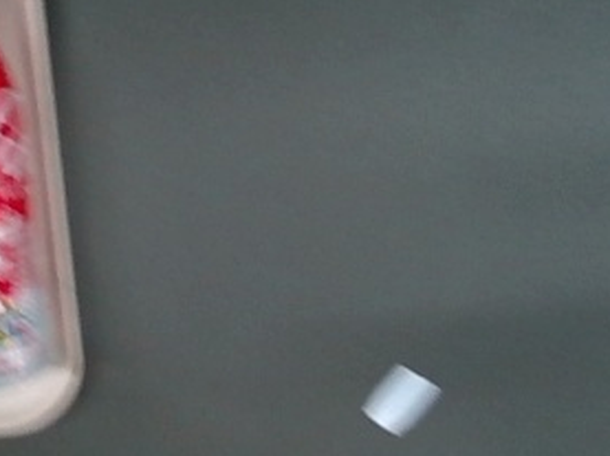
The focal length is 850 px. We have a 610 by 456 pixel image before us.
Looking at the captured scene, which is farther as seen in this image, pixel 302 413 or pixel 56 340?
pixel 302 413

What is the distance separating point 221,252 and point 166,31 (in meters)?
0.098

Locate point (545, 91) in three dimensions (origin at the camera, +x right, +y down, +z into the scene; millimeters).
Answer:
(102, -59, 387)

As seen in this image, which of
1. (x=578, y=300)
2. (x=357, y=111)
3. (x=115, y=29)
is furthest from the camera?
(x=578, y=300)

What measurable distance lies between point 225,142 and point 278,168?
0.026 m

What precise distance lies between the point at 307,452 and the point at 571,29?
0.221m

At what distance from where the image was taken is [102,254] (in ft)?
1.202

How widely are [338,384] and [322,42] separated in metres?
0.153

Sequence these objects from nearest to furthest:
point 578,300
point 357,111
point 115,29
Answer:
point 115,29
point 357,111
point 578,300

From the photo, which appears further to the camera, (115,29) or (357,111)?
(357,111)

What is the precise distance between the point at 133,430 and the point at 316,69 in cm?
18.2

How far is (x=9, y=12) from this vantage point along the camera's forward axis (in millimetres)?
341

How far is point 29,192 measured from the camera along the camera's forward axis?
0.337 metres

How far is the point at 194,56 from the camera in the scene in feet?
1.176

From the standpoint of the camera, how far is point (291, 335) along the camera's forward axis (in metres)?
0.387

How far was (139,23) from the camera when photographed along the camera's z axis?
352 mm

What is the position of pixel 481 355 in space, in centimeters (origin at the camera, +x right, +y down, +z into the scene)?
(7.9, 5.8, 40.4)

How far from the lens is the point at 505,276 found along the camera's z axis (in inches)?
15.72

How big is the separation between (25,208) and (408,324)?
179mm

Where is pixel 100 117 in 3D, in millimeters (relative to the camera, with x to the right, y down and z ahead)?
(-88, -47, 356)

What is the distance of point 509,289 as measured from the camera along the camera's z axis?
0.401 metres

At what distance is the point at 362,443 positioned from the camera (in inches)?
15.84
